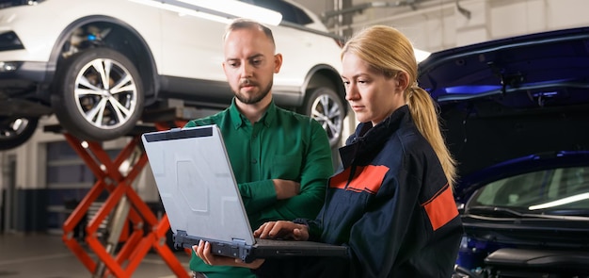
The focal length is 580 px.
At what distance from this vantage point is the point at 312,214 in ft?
5.07

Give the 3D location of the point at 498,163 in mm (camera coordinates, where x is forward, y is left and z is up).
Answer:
(3018, -1062, -127)

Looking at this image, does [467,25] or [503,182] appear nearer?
[503,182]

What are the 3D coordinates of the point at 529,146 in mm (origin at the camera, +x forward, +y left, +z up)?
(2932, -1189, -38)

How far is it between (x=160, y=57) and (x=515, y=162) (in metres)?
2.83

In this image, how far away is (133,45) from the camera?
461cm

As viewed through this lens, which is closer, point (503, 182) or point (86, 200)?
point (503, 182)

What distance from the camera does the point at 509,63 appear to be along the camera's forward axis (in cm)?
253

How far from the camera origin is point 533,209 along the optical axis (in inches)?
114

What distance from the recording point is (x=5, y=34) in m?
3.96

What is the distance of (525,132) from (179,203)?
2118mm

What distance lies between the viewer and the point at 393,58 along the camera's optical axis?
1309 millimetres

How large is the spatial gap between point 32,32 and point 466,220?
311 centimetres

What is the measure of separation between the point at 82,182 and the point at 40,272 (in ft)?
17.3

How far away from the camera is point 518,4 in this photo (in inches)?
318

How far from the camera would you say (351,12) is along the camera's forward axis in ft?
30.9

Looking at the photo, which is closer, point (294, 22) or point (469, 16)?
point (294, 22)

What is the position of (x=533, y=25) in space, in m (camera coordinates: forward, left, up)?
(7.91, -3.26, 1.54)

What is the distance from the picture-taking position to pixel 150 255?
9750 millimetres

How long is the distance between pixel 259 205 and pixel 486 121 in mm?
1834

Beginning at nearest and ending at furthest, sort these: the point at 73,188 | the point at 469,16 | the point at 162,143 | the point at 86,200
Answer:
the point at 162,143 < the point at 86,200 < the point at 469,16 < the point at 73,188

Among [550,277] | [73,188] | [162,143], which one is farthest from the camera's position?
[73,188]

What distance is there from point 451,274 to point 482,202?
1.98m
